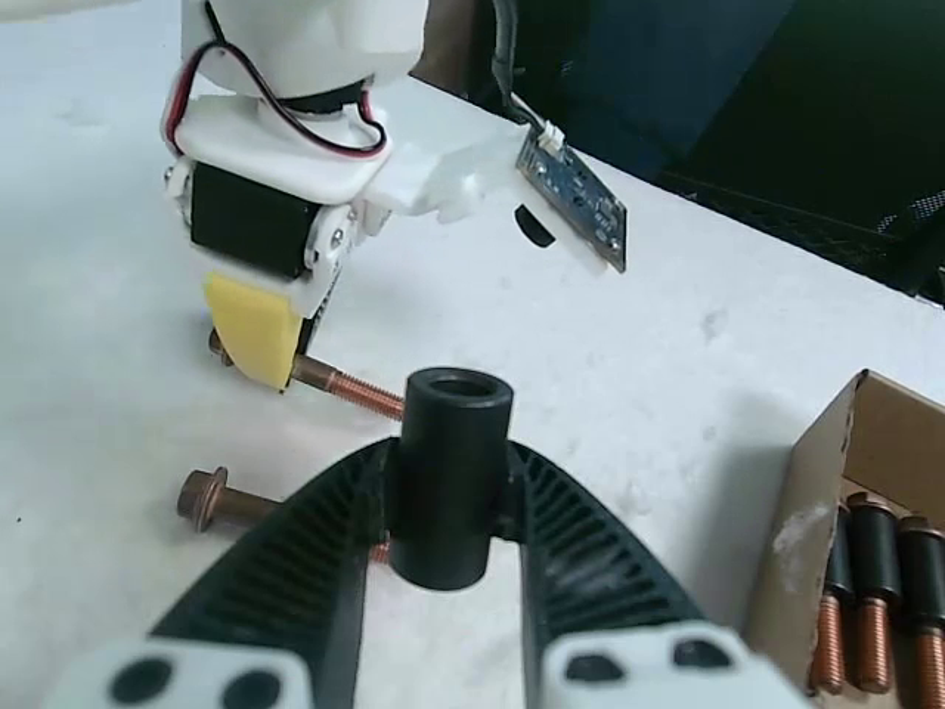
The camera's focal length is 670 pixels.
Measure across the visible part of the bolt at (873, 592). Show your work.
True span ~ 1.3 cm
Opposite edges: (857, 594), (899, 591)
Apparent span = sqrt((899 - 857)**2 + (594 - 591)**2) = 42 px
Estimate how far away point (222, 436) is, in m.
0.23
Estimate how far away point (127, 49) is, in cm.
42.2
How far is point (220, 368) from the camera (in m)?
0.26
